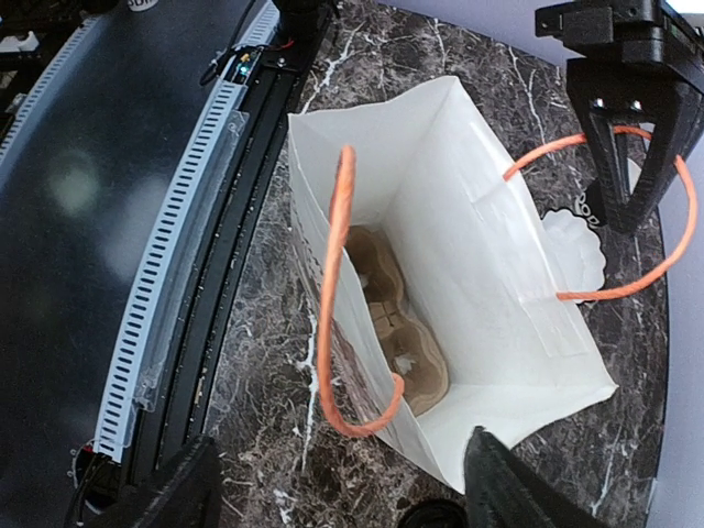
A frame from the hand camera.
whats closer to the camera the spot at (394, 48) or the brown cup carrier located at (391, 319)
brown cup carrier located at (391, 319)

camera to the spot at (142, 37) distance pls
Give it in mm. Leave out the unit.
518

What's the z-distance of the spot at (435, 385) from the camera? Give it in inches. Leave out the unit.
14.8

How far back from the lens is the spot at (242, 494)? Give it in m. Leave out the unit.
0.356

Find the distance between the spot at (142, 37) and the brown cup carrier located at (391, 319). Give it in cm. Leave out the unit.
62.3

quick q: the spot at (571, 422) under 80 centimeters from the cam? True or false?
true

